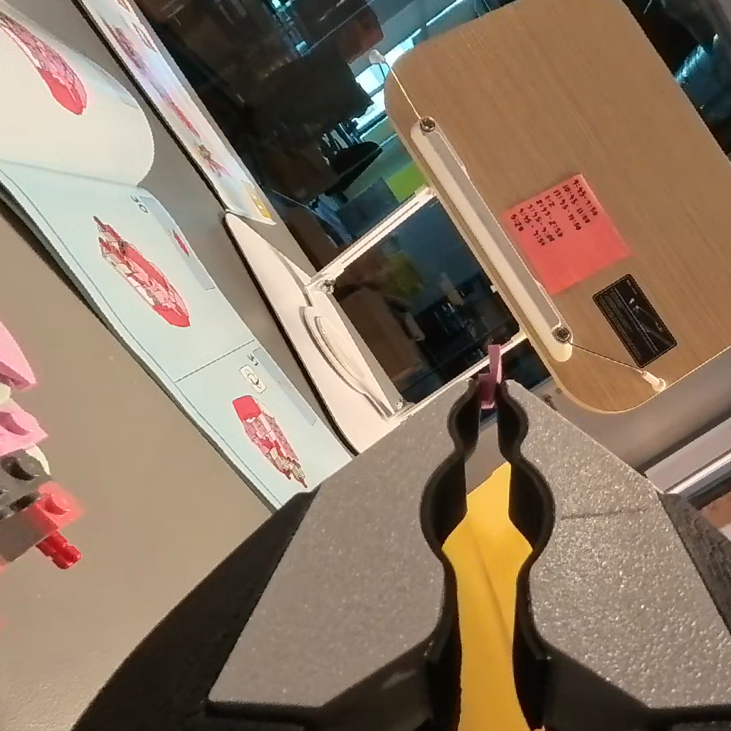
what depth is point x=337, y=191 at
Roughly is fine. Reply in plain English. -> The depth of point x=337, y=191 is 201 inches.
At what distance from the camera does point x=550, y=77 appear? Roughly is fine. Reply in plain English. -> The distance between the lens and point x=550, y=77 is 19 inches.
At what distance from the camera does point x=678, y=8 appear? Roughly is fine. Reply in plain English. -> Point x=678, y=8 lies at roughly 128 inches from the camera.
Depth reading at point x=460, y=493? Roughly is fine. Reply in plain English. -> The camera depth at point x=460, y=493 is 4 inches.
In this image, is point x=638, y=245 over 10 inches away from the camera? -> yes
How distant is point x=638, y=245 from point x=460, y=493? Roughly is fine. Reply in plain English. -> The 3D distance between point x=460, y=493 and point x=638, y=245 comes to 17 inches.
